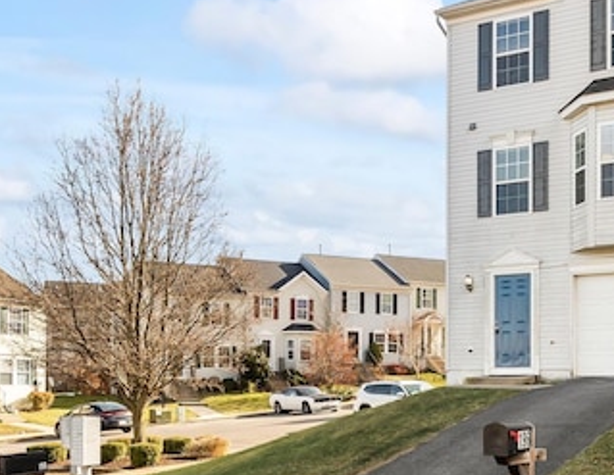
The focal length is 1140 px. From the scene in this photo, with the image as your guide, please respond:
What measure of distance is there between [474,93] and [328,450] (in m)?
10.5

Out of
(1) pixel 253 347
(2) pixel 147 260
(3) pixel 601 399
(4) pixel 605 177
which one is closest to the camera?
(3) pixel 601 399

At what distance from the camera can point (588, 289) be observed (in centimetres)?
2440

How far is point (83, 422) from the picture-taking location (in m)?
30.6

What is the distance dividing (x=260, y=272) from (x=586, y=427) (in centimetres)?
5416

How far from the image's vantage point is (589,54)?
24.7 m

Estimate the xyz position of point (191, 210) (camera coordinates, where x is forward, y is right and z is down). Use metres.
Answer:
(30.70, -3.06, -0.72)

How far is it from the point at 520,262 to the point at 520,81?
4.20m

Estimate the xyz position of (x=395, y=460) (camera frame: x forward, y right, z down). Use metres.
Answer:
(17.95, 1.39, 3.49)

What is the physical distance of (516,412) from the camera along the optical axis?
1934 centimetres

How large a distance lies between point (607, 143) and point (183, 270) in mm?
12303

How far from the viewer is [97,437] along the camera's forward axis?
102ft

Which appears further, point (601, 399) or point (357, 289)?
point (357, 289)

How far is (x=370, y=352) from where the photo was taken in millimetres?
71496

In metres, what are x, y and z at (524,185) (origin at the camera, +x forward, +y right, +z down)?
(25.73, 4.96, -1.18)

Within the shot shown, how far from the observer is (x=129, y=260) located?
30.4 m

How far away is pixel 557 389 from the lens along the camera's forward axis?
861 inches

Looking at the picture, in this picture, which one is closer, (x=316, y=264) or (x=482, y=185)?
(x=482, y=185)

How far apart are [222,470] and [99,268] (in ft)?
33.7

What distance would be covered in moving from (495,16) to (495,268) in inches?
235

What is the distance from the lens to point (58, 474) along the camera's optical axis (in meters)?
31.9

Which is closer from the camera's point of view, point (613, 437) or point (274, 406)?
point (613, 437)

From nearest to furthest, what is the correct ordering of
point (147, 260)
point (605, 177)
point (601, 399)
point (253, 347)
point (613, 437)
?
point (613, 437)
point (601, 399)
point (605, 177)
point (147, 260)
point (253, 347)
